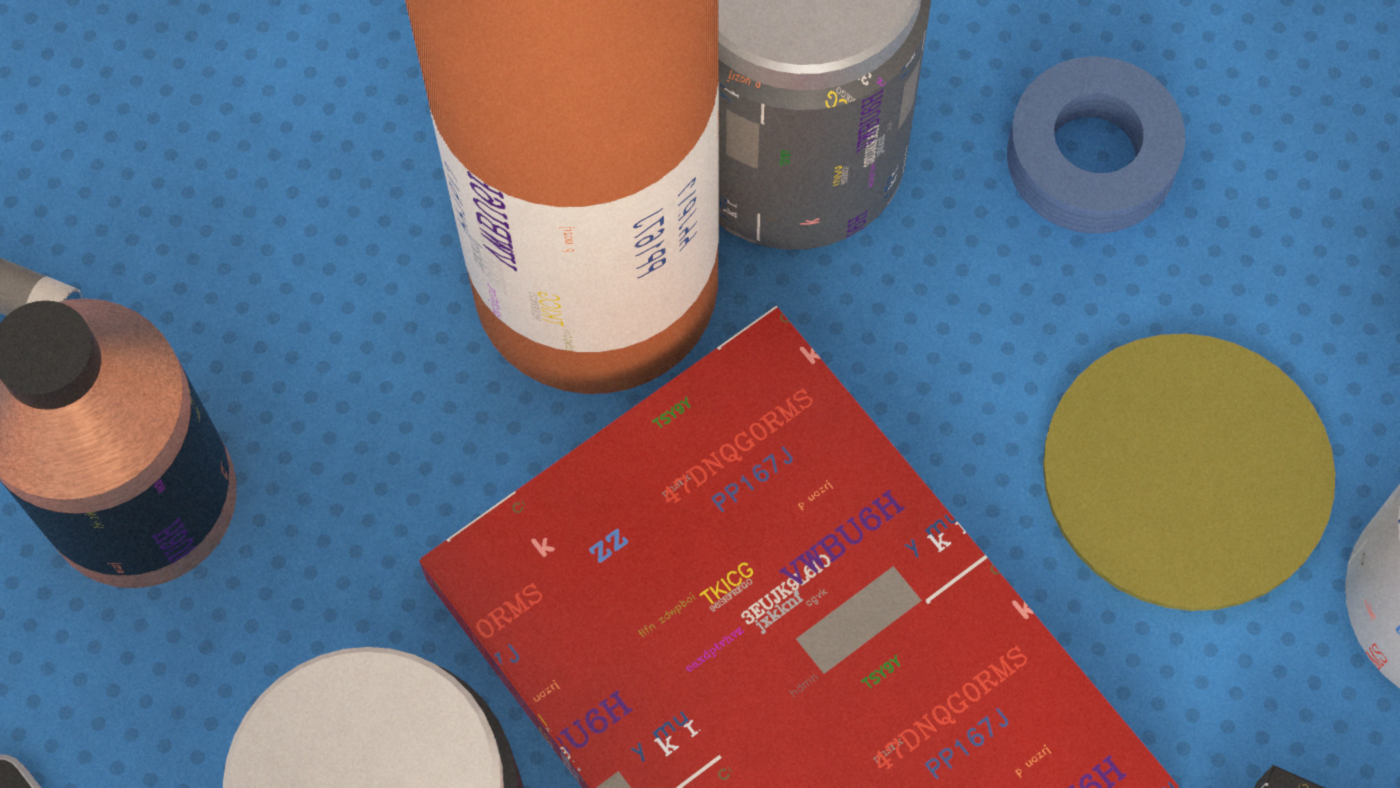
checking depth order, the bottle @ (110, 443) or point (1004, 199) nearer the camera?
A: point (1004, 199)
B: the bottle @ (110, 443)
B: the bottle @ (110, 443)
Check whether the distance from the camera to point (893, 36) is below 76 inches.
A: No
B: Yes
B: Yes
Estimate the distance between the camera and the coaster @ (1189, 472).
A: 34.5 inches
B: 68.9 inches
A: 34.5 inches
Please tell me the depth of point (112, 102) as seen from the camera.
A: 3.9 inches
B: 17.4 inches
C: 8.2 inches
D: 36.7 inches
D: 36.7 inches
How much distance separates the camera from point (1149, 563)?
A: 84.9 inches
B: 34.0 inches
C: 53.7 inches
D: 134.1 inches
B: 34.0 inches
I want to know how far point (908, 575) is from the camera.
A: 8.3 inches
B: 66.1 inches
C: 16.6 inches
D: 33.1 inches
D: 33.1 inches
